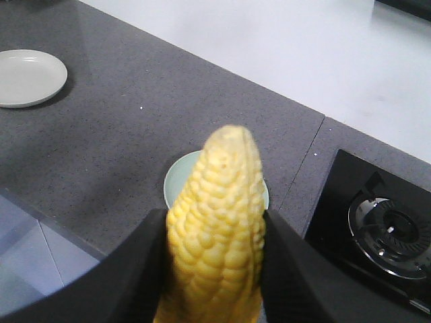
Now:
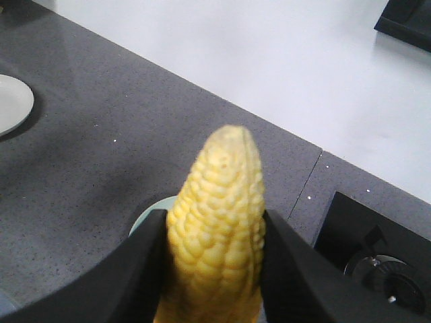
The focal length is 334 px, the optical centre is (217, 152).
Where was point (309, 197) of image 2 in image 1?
[315, 154]
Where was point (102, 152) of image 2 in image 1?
[130, 117]
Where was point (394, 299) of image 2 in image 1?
[392, 229]
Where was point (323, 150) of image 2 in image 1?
[326, 116]
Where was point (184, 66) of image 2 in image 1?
[197, 44]
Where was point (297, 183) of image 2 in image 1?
[304, 143]
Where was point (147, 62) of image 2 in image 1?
[162, 41]
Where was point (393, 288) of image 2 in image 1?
[391, 221]
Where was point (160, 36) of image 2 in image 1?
[175, 16]
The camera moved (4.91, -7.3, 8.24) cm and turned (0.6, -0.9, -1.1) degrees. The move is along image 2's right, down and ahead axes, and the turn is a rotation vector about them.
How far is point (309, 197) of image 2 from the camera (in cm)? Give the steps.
Match in image 1: (315, 154)
Lens distortion: small
Corrected for the turn = (315, 154) rotated by (-0.6, 0.9, 1.1) degrees = (321, 159)
Disparity in y = 159 - 197 = -38 px
Pixels from centre = 159 - 152 = 7 px
Depth = (focal length * move down - pixels from centre * move ahead) / disparity = (334 * (-7.3) - 7 * 8.24) / (-38) = (-2438.2 - 57.68) / (-38) = -2495.88 / (-38) = 65.7 cm
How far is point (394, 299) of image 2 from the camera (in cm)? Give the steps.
Match in image 1: (392, 229)
Lens distortion: small
Corrected for the turn = (392, 229) rotated by (-0.6, 0.9, 1.1) degrees = (398, 237)
Disparity in y = 237 - 299 = -62 px
Pixels from centre = 237 - 152 = 85 px
Depth = (focal length * move down - pixels from centre * move ahead) / disparity = (334 * (-7.3) - 85 * 8.24) / (-62) = (-2438.2 - 700.4) / (-62) = -3138.6 / (-62) = 50.6 cm
